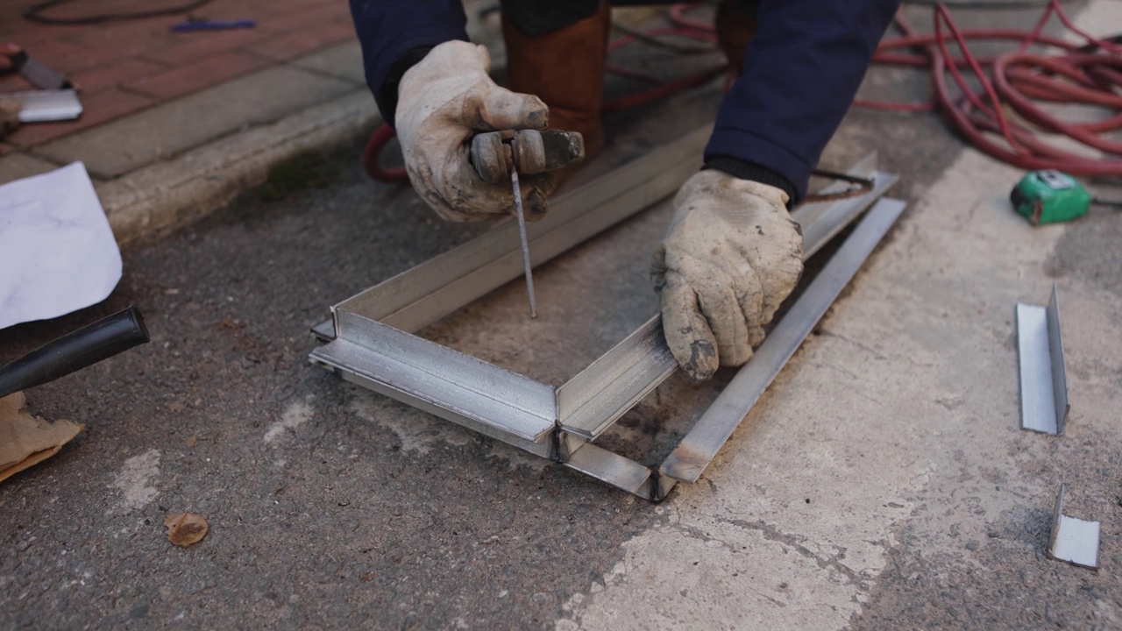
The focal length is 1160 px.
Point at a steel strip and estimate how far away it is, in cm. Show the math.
Pixel: (556, 224)
Opposite edges: (344, 308), (707, 137)
Size in pixels = sqrt((707 - 344)**2 + (308 - 137)**2) = 401 px
Actual size ~ 33.6 cm
Depth = focal length * actual size / size in pixels = 1160 * 33.6 / 401 = 97.2 cm
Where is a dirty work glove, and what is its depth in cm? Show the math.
Pixel: (725, 268)
Opposite edges: (698, 379), (745, 180)
Size in pixels = sqrt((745 - 698)**2 + (379 - 180)**2) = 204 px
Actual size ~ 14.2 cm
Depth = focal length * actual size / size in pixels = 1160 * 14.2 / 204 = 80.7 cm
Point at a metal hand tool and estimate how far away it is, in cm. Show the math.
Pixel: (524, 160)
Opposite edges: (526, 129), (531, 315)
Size in pixels = sqrt((531 - 526)**2 + (315 - 129)**2) = 186 px
Actual size ~ 12.3 cm
Depth = focal length * actual size / size in pixels = 1160 * 12.3 / 186 = 76.7 cm
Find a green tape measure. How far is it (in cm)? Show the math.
Pixel: (1050, 198)
Opposite edges: (1009, 194), (1090, 200)
Size in pixels = sqrt((1090 - 1009)**2 + (200 - 194)**2) = 81 px
Actual size ~ 7.6 cm
Depth = focal length * actual size / size in pixels = 1160 * 7.6 / 81 = 108.8 cm
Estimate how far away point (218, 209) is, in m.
1.076
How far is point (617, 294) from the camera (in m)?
0.965
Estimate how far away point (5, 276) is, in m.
0.885
